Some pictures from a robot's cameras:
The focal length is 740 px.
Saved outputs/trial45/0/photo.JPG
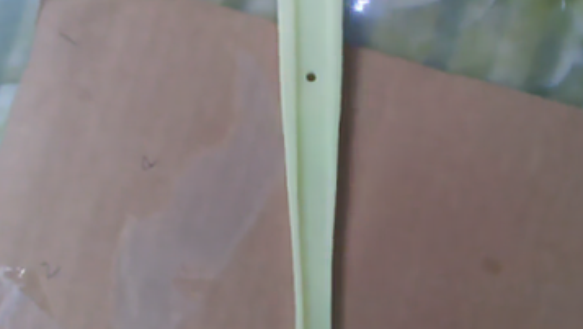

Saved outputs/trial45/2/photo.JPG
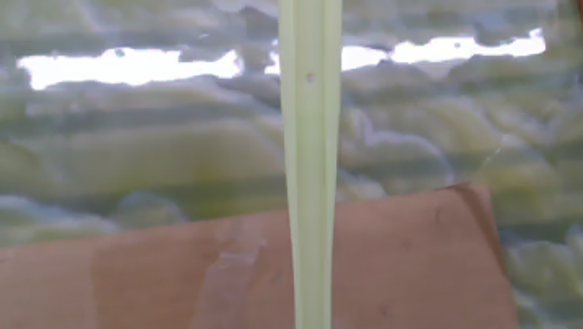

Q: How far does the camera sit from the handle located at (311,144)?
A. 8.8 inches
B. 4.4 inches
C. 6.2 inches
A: C
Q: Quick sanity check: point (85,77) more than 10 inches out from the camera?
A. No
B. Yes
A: B
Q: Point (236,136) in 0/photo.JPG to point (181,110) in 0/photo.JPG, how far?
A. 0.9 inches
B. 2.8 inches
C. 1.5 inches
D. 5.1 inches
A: A
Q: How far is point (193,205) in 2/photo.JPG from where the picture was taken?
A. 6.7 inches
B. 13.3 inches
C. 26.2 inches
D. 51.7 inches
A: B
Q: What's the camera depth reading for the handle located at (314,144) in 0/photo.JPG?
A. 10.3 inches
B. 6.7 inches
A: A
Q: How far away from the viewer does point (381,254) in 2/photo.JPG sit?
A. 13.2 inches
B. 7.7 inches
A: A
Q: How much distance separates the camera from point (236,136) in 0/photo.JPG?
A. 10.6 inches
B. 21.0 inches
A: A
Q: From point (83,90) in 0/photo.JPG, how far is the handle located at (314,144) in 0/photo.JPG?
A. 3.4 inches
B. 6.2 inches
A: A
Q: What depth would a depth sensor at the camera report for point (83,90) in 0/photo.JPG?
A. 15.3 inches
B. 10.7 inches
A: B
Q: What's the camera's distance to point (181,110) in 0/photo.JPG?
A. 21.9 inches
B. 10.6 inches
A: B
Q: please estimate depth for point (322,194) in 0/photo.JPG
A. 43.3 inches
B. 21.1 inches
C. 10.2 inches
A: C
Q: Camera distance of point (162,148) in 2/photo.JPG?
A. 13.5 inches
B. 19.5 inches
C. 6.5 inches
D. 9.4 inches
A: A
